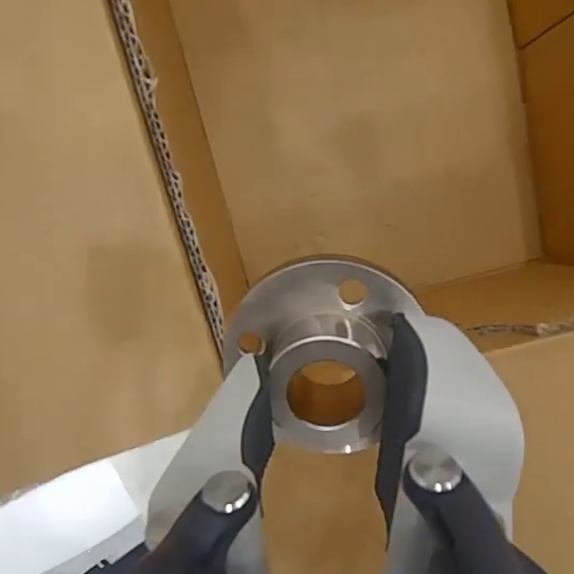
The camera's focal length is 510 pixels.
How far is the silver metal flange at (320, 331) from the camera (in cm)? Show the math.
Physical span ≈ 5.1 cm
Endpoints: (284, 440), (345, 258)
Apparent span = √((345 − 284)² + (440 − 258)²) = 192 px
Depth = focal length × physical span ÷ apparent span = 510 × 5.1 ÷ 192 = 13.5 cm
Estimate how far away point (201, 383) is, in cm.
21.5
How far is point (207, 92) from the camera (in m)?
0.321
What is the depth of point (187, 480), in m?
0.092
